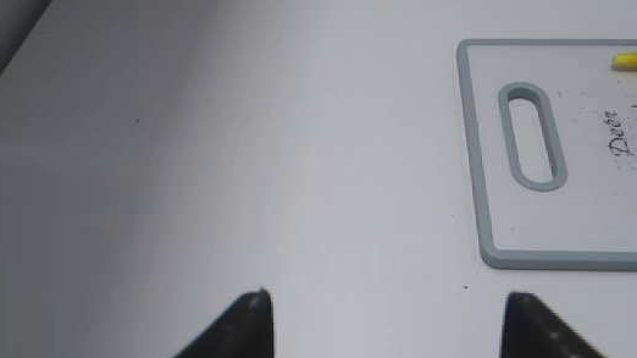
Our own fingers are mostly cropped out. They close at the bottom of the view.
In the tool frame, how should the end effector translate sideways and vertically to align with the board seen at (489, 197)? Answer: You'd move 7.5 centimeters to the right and 8.6 centimeters down.
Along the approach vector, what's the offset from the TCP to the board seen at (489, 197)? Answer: Around 28.5 centimeters to go.
